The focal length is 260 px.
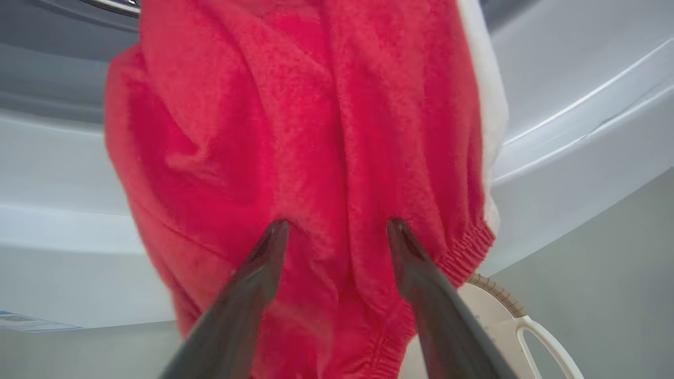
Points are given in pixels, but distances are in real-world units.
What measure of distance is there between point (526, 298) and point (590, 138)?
381mm

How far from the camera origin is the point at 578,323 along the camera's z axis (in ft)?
1.23

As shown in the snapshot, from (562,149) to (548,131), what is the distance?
11mm

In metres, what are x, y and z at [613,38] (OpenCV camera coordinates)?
(0.104, -0.055, 0.090)

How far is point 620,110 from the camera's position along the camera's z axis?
0.347 feet

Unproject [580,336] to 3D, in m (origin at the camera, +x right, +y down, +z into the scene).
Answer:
(0.362, 0.229, 0.363)

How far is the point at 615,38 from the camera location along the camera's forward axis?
90 mm

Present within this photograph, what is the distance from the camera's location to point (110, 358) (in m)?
0.29

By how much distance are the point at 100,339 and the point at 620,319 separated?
0.76 meters

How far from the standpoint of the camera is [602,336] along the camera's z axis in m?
0.37

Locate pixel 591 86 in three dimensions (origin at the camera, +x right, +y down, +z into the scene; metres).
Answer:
(0.108, -0.042, 0.104)

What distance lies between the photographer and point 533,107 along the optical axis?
4.60 inches

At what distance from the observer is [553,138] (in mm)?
121

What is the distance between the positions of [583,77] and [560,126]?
0.94 inches

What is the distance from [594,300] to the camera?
399mm

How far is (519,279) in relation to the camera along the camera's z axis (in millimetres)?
407
